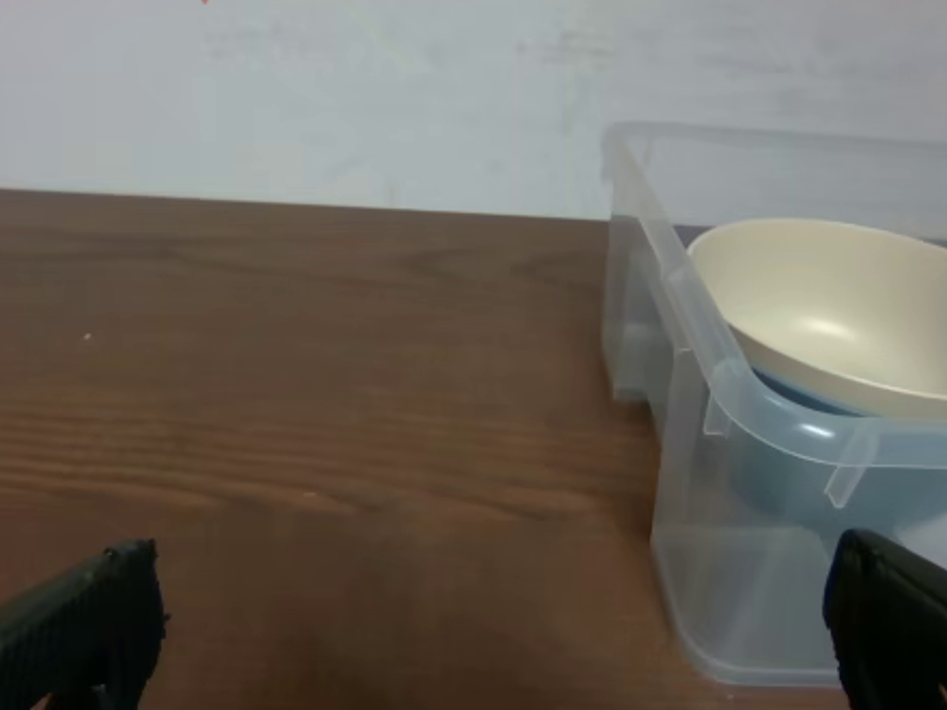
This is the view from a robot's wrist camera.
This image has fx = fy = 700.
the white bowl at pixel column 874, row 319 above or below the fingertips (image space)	above
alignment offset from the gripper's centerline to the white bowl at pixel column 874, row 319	212 millimeters right / 90 millimeters down
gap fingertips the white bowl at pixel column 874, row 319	352 millimeters
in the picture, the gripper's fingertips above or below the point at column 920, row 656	above
